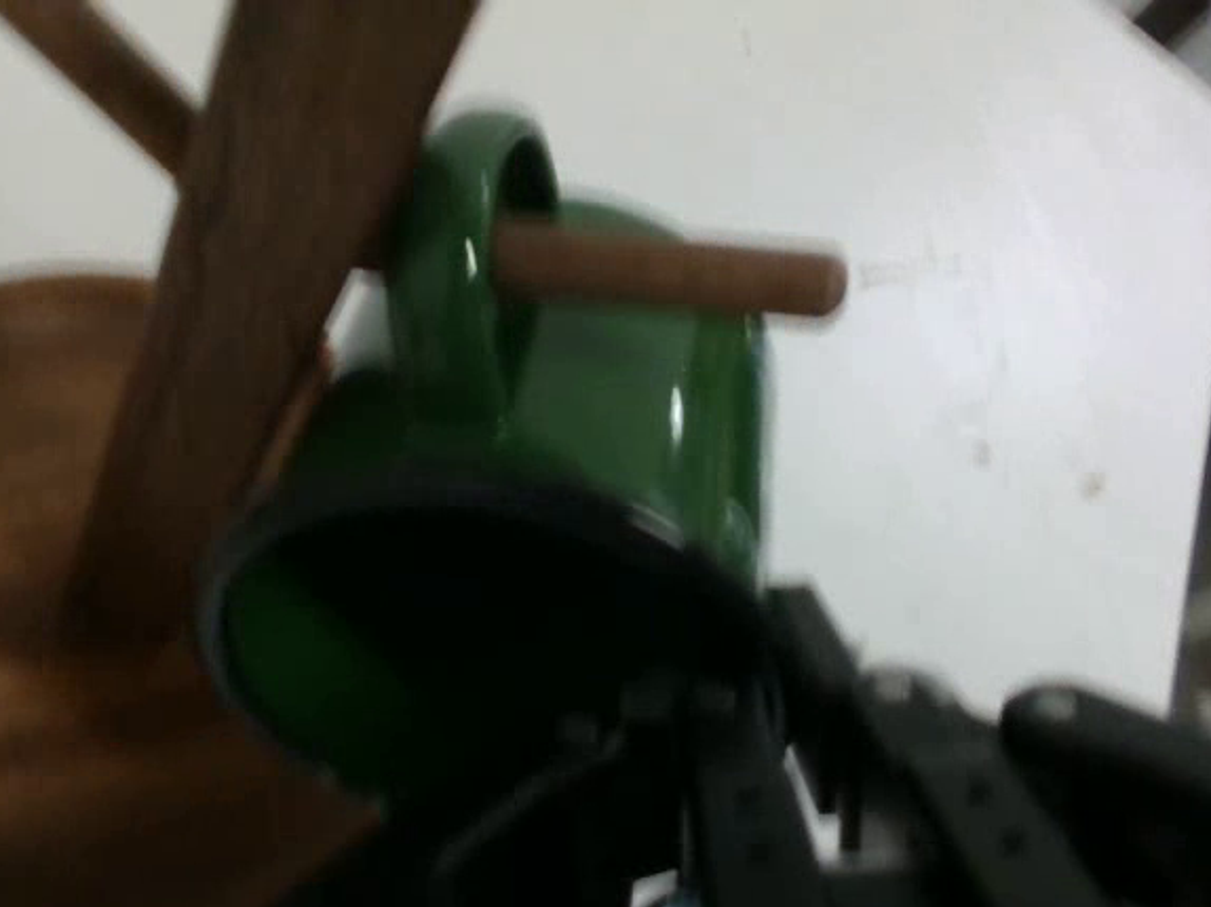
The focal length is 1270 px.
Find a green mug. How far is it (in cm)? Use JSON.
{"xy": [509, 585], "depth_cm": 21.6}
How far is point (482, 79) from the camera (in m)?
0.406
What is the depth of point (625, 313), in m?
0.183
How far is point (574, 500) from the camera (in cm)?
14.9
